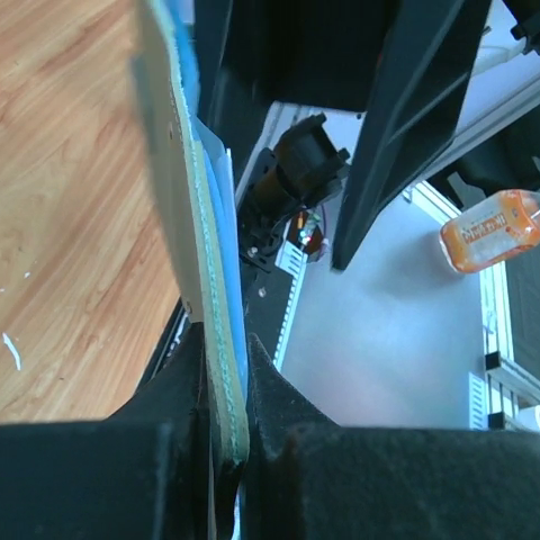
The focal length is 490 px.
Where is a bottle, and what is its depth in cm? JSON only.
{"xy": [500, 227], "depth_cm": 77.9}
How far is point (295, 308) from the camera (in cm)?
60.2
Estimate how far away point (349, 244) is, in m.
0.136
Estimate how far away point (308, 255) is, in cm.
65.9
